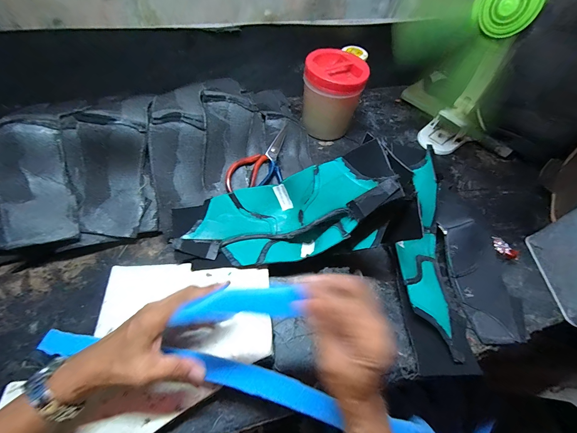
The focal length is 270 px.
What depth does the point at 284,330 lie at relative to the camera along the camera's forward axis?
1.244ft

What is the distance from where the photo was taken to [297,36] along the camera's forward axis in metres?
0.60

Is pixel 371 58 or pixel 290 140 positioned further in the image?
pixel 371 58

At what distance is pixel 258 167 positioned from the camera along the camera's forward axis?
19.25 inches

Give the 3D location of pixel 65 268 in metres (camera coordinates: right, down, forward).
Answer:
(-0.331, 0.077, 0.401)

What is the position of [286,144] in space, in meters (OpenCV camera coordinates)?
(-0.003, -0.142, 0.533)

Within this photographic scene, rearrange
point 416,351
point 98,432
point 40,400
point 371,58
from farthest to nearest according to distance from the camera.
point 371,58 → point 416,351 → point 98,432 → point 40,400

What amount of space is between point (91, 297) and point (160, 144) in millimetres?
240

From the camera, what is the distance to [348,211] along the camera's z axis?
0.35 m

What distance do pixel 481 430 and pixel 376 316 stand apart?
73.1 cm

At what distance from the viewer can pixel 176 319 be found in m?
0.26

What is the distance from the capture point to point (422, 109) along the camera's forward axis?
2.236 feet

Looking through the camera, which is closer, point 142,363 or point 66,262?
point 142,363

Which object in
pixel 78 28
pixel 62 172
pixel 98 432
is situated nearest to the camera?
pixel 98 432

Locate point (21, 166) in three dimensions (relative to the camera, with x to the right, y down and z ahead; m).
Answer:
(-0.382, -0.072, 0.387)

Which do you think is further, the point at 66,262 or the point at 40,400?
the point at 66,262

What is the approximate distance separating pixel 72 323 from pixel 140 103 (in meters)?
0.34

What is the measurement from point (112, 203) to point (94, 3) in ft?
1.19

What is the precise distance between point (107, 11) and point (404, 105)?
659 mm

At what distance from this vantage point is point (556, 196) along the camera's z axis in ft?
1.72

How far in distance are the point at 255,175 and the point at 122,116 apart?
21.8cm

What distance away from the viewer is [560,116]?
1.810 ft

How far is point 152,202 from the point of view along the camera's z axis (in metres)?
0.44
